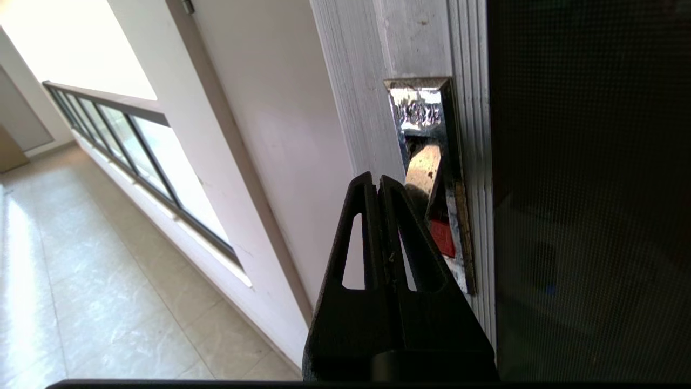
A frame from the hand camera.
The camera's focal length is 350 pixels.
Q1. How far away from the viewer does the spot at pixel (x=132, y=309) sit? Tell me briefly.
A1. About 225 centimetres.

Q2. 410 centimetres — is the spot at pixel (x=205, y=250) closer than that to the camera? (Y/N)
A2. Y

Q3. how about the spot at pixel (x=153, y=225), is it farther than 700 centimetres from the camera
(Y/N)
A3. N

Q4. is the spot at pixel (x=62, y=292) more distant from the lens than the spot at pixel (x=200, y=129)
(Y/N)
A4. Y

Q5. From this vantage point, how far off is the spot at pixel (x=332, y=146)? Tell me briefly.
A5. Looks like 55 centimetres.

